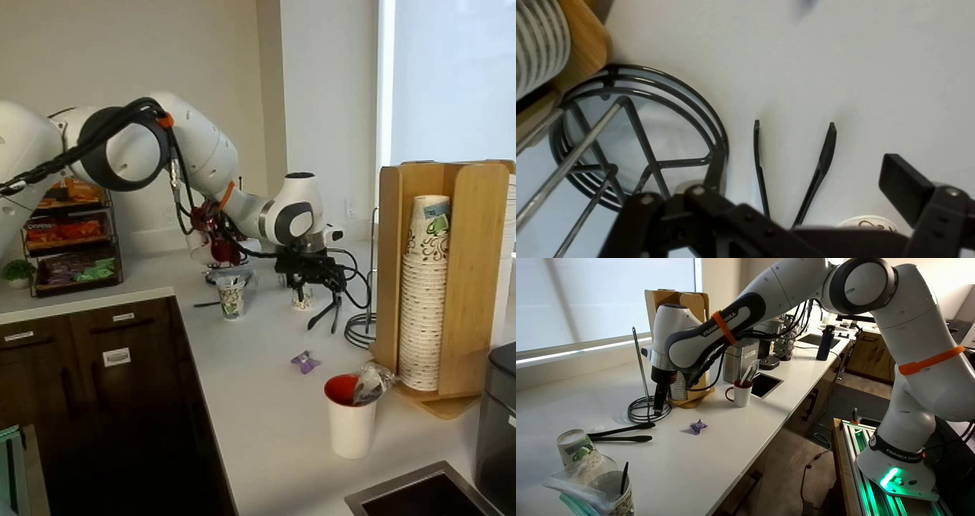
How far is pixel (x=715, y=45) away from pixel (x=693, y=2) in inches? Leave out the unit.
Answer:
1.4
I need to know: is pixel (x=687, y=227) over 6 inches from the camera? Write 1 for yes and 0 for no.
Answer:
0
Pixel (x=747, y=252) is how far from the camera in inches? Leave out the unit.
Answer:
3.2
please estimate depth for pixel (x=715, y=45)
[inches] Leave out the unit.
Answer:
9.4
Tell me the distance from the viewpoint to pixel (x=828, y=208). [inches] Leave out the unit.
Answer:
13.0
